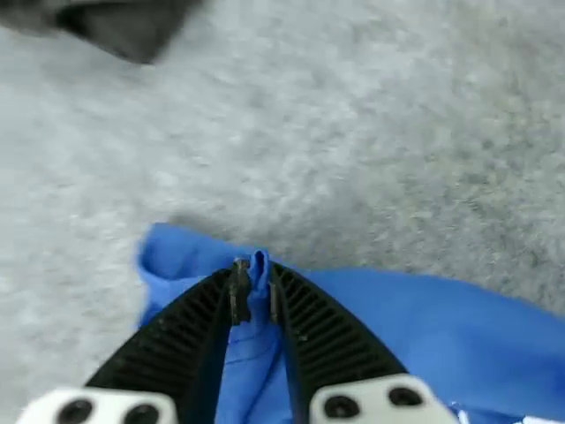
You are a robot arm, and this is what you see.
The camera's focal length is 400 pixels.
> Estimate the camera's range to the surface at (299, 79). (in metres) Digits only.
0.143
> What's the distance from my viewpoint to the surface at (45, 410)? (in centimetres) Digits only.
7.1
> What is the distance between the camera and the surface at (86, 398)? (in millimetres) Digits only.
73
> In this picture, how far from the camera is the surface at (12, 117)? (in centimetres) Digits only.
14.7
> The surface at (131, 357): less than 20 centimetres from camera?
Yes
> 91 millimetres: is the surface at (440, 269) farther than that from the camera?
Yes
